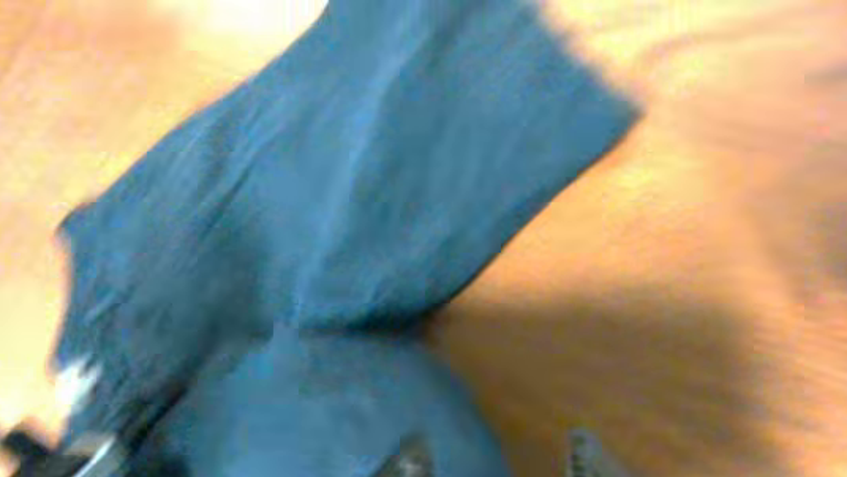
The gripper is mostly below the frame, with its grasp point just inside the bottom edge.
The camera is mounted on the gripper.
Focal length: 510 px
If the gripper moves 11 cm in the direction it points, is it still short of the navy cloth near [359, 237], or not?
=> yes
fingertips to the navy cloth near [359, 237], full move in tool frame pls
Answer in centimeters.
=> left 10.0, down 5.3, forward 27.7
